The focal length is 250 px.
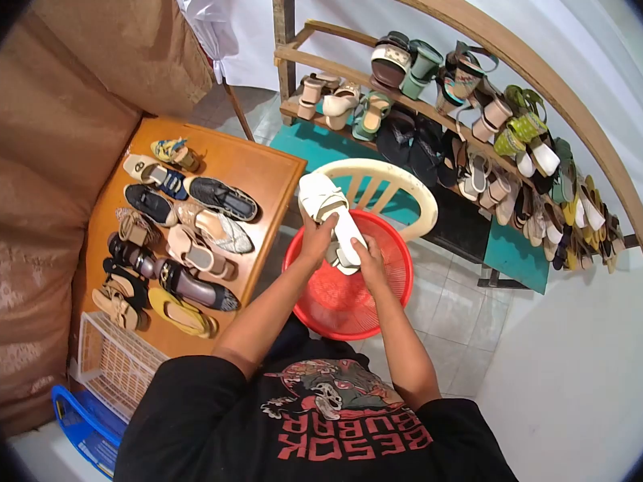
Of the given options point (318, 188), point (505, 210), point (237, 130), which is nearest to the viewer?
point (318, 188)

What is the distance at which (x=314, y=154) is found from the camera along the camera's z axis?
0.888m

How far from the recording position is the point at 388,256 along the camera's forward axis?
1.013 meters

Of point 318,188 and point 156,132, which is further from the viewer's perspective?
point 156,132

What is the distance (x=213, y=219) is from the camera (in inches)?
26.16

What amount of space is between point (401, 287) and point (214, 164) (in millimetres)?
795

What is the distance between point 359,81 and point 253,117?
1.324m

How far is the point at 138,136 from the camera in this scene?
0.732 metres

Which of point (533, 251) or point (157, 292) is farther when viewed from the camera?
point (533, 251)

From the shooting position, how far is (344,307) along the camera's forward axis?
3.283 ft

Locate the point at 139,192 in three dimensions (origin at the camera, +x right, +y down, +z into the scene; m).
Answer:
(-0.606, -0.157, 0.647)

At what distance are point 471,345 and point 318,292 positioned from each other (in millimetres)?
1289

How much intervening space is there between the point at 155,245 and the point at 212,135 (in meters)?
0.418

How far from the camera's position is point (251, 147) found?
2.384ft

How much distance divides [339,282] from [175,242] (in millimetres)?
659

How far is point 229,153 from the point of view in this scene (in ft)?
2.380

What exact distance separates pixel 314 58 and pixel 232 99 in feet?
2.206

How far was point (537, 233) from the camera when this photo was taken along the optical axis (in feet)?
2.099

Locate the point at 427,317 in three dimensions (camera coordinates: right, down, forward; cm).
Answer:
(68.4, 49.5, 144.3)

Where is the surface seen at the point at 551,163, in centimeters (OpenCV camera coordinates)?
(55.5, -18.8, 37.8)

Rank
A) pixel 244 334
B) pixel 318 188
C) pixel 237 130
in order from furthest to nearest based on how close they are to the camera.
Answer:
pixel 237 130, pixel 318 188, pixel 244 334

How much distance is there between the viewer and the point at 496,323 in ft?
4.761

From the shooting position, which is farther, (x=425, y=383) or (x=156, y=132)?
(x=156, y=132)
